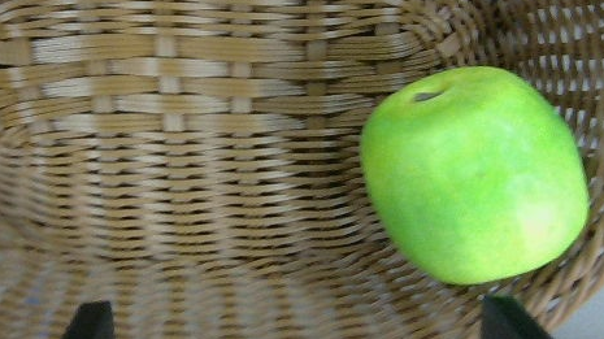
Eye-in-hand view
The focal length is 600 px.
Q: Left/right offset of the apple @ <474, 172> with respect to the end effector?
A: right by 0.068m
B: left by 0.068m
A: A
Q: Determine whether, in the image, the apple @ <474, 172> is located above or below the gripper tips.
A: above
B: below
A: A
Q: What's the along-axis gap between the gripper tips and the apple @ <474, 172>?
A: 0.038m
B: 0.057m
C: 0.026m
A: B
